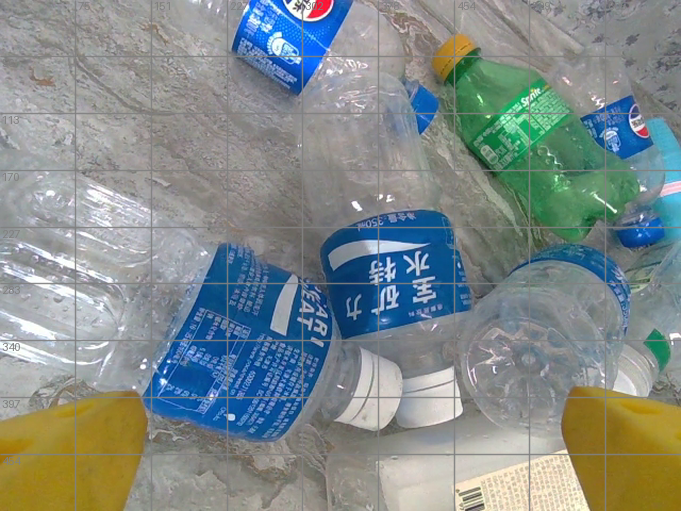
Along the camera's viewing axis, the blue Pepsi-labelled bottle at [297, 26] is 0.198 metres out.
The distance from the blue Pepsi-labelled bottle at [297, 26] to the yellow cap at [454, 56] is 0.129 metres.
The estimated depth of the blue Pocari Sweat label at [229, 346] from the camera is 0.129 metres.
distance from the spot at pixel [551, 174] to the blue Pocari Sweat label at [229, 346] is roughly 0.228 metres
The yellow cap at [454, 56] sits 0.280 metres from the camera.
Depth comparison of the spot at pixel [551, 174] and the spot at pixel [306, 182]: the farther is the spot at pixel [551, 174].
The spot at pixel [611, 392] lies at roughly 0.084 metres from the camera.
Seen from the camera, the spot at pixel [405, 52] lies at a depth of 0.304 metres.
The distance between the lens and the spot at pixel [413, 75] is 0.300 metres.
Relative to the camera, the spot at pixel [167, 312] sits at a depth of 0.127 metres.
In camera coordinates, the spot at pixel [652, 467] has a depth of 0.067 metres.
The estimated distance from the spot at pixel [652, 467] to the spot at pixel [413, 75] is 0.285 metres.
